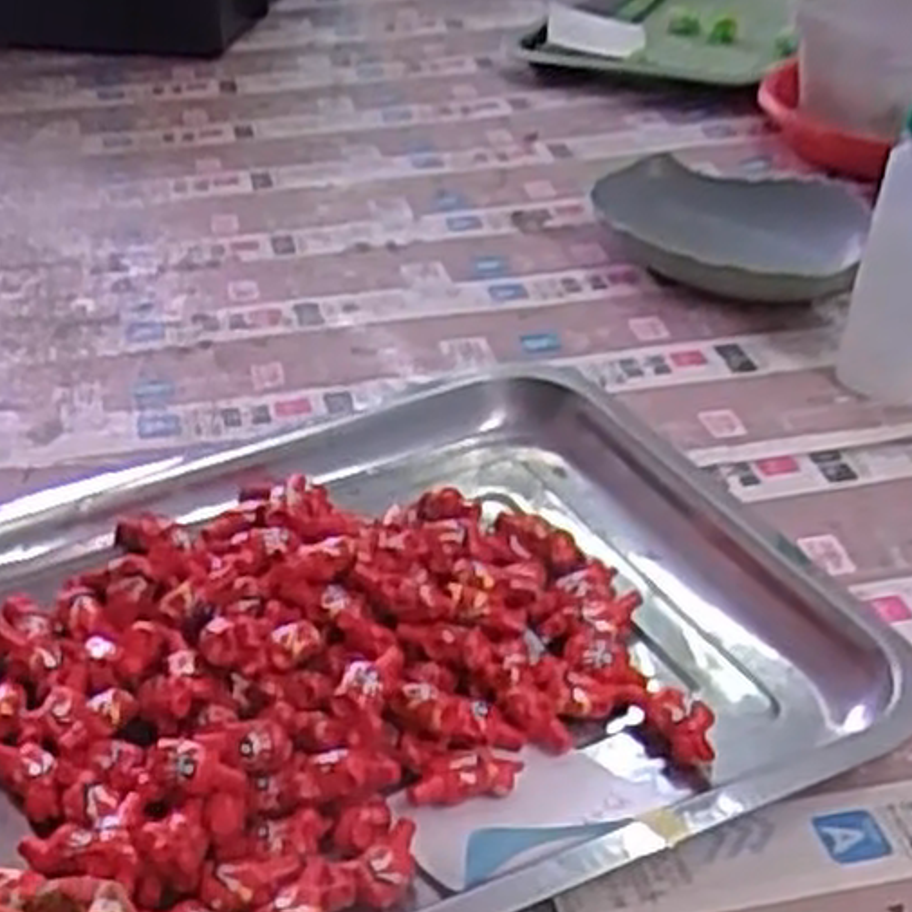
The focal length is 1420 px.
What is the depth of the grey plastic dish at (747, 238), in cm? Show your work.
Edges: (592, 207), (863, 249)
Real span: about 14.4 cm
Span in the image = sqrt((863 - 592)^2 + (249 - 207)^2) = 274 px
Depth = focal length * real span / span in the image = 1420 * 14.4 / 274 = 74.6 cm
